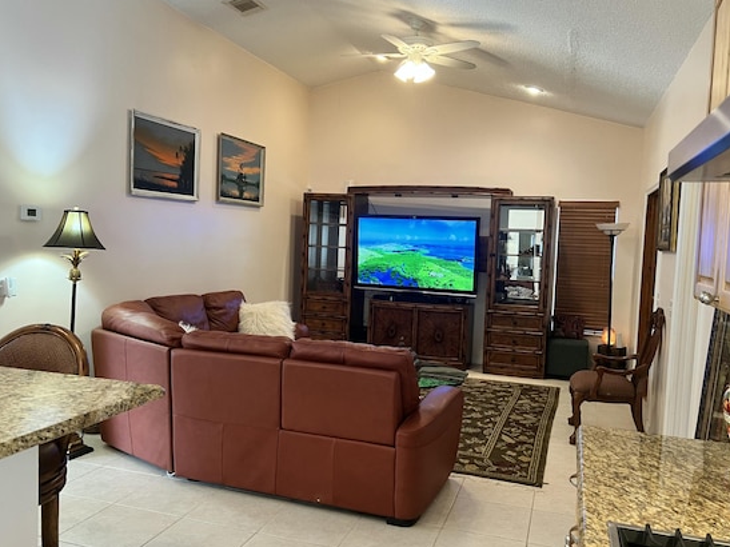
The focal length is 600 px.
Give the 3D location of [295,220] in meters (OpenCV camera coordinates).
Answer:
(-0.85, -0.65, 7.43)

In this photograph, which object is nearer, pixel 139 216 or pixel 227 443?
pixel 227 443

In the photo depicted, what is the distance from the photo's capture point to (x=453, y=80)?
6751 mm

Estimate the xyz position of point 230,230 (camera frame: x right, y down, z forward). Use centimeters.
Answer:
(-134, -43, 601)

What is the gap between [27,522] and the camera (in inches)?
53.0

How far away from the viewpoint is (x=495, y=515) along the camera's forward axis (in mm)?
3193

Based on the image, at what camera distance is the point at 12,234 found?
3.66 metres

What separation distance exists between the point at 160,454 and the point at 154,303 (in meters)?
1.54

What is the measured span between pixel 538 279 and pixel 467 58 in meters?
2.40

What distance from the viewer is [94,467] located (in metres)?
3.61

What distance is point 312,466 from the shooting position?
3.12 m

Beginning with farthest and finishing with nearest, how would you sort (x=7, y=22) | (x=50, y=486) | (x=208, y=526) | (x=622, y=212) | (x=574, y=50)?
(x=622, y=212) → (x=574, y=50) → (x=7, y=22) → (x=208, y=526) → (x=50, y=486)

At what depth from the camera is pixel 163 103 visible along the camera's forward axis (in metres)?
4.94

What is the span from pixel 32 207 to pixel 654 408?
448cm

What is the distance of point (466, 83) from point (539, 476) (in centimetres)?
448

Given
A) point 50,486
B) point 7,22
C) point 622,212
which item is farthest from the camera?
point 622,212

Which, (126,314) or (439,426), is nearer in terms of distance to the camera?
(439,426)

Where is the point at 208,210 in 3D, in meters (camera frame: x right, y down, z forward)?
(-1.46, -0.59, 5.64)

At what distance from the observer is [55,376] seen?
171 centimetres

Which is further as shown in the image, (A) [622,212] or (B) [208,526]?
(A) [622,212]

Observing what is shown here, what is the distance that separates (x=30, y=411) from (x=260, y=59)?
5.57m

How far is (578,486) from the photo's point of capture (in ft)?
4.86

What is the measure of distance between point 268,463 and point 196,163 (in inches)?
122
